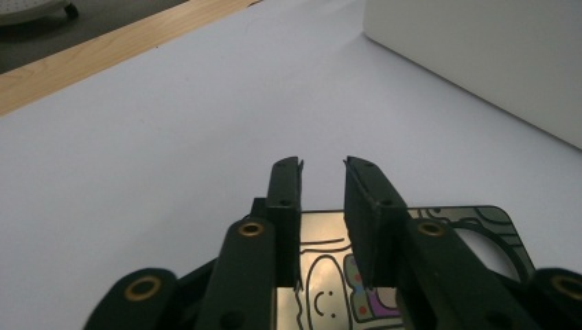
Q: What's the depth of the point at (x=25, y=19) in this frame?
(A) 0.68 m (B) 0.36 m (C) 1.28 m
A: C
Q: Can you measure the point at (x=295, y=206) to the point at (x=87, y=55)?
(A) 0.04 m (B) 0.35 m (C) 0.08 m (D) 0.16 m
A: B
Q: Work out how far the point at (x=295, y=206) is from the camera's viewpoint.
(A) 0.30 m (B) 0.16 m (C) 0.08 m
A: C
Q: Depth of the point at (x=282, y=87) from the viewer?
(A) 0.70 m (B) 0.43 m (C) 0.26 m (D) 0.16 m
A: C
Q: Of the point at (x=87, y=55) and the point at (x=372, y=197), which one is farther from the camera?
(A) the point at (x=372, y=197) (B) the point at (x=87, y=55)
A: B
Q: What's the camera depth reading for the point at (x=424, y=244)?
(A) 0.10 m (B) 0.05 m (C) 0.07 m (D) 0.03 m
A: C
Q: How far from the camera would you say the point at (x=203, y=110) is?
(A) 0.40 m (B) 0.15 m (C) 0.24 m
A: C
Q: How much is the distance from the point at (x=25, y=19) to the point at (x=203, y=110)?
(A) 0.84 m (B) 1.60 m
A: B
